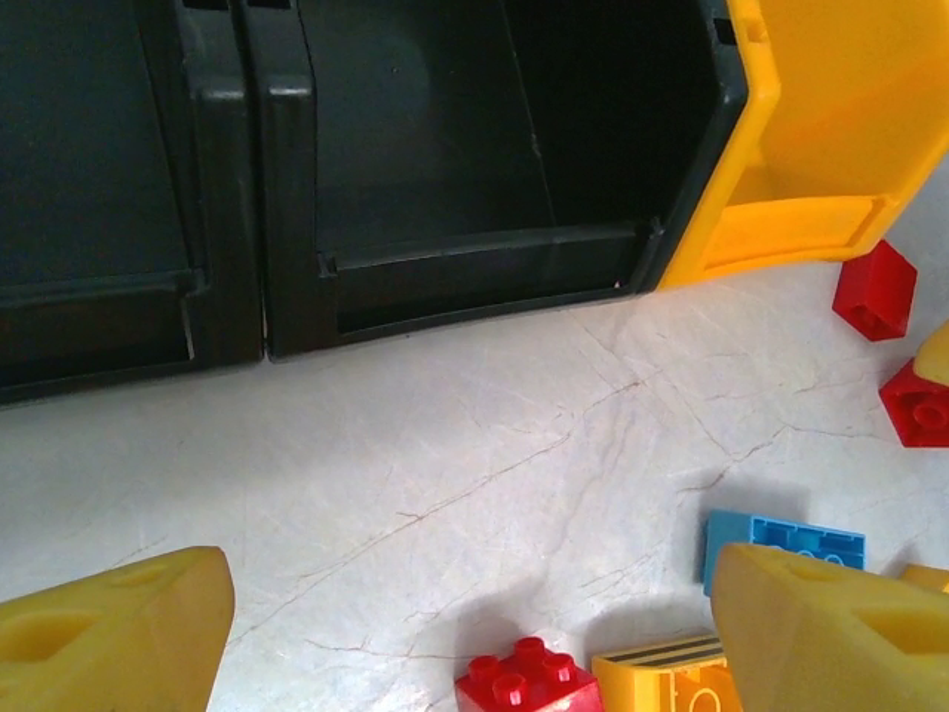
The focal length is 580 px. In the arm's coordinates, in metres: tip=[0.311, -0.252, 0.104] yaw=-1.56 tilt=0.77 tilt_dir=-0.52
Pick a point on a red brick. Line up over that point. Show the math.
Red brick: pixel (522, 680)
Spot straight below the gripper: (340, 530)
Error right in the picture: about 0.046 m
Error up in the picture: about -0.040 m
Picture right, in the arm's axes = (cos(yaw), sin(yaw)) = (cos(-1.56), sin(-1.56)) = (0.011, -1.000)
Picture up, in the arm's axes = (-sin(yaw), cos(yaw)) = (1.000, 0.011)
Move = error right * picture right + error up * picture up = 0.046 * (0.011, -1.000) + (-0.040) * (1.000, 0.011) = (-0.039, -0.046) m
New position = tip + move = (0.311, -0.252) + (-0.039, -0.046) = (0.272, -0.298) m
Length of the move = sqrt((-0.039)^2 + (-0.046)^2) = 0.060 m
Already lined up (within 0.02 m)? 0.060 >= 0.02, so no
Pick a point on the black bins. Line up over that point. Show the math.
Black bins: pixel (445, 178)
Spot straight below the gripper: (340, 530)
Error right in the picture: about 0.030 m
Error up in the picture: about 0.112 m
Picture right, in the arm's axes = (cos(yaw), sin(yaw)) = (cos(-1.56), sin(-1.56)) = (0.011, -1.000)
Picture up, in the arm's axes = (-sin(yaw), cos(yaw)) = (1.000, 0.011)
Move = error right * picture right + error up * picture up = 0.030 * (0.011, -1.000) + 0.112 * (1.000, 0.011) = (0.112, -0.029) m
New position = tip + move = (0.311, -0.252) + (0.112, -0.029) = (0.423, -0.281) m
Length of the move = sqrt(0.112^2 + (-0.029)^2) = 0.116 m
Already lined up (within 0.02 m)? 0.116 >= 0.02, so no
